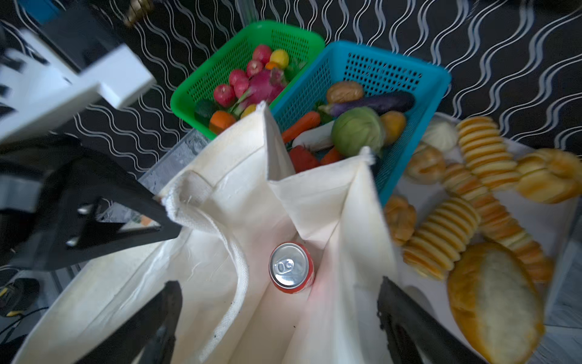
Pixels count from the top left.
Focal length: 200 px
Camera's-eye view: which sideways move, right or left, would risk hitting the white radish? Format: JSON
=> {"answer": "right"}
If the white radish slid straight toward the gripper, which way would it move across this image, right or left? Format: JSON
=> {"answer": "left"}
